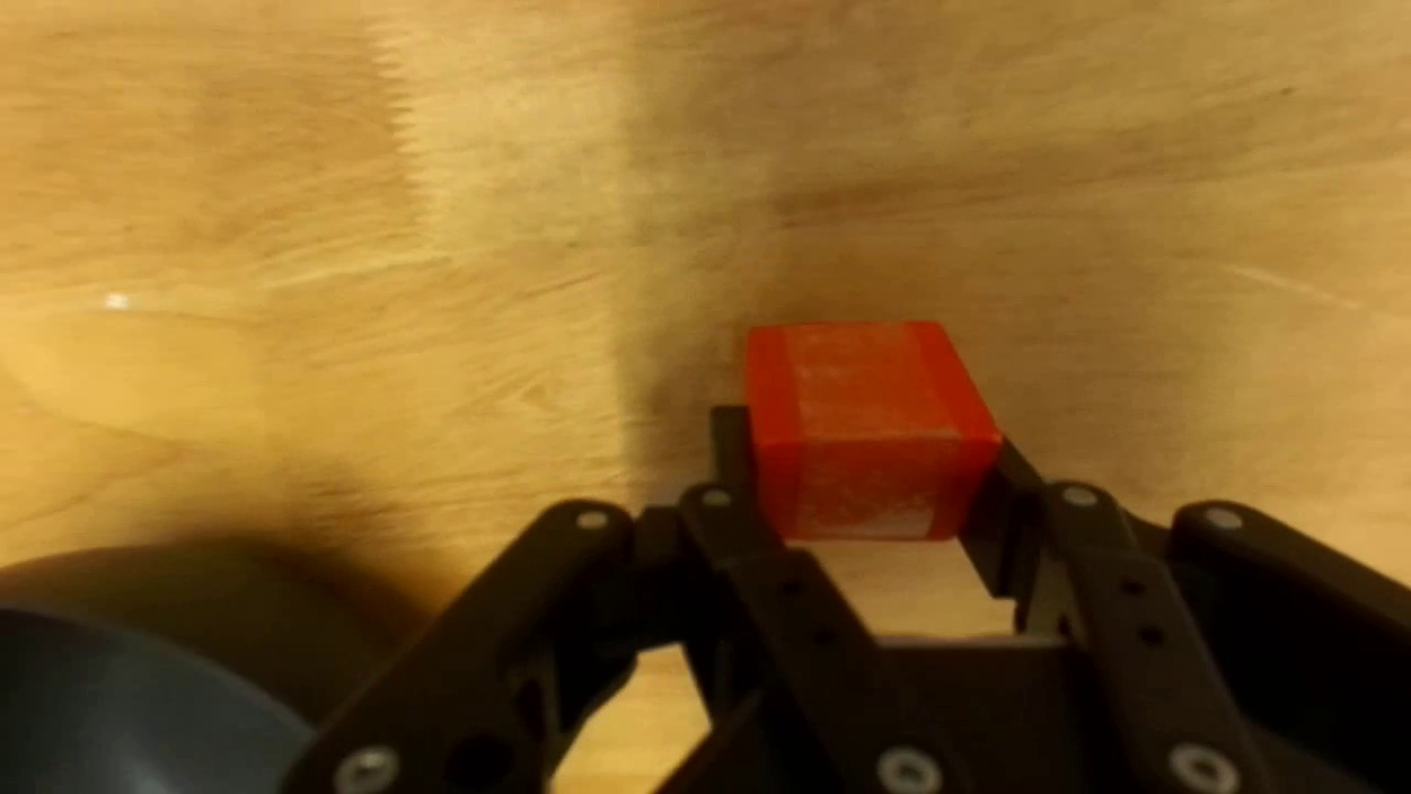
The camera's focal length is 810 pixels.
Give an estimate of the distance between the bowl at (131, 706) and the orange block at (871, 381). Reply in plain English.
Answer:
Straight-line distance, the bowl at (131, 706) to the orange block at (871, 381): 245 mm.
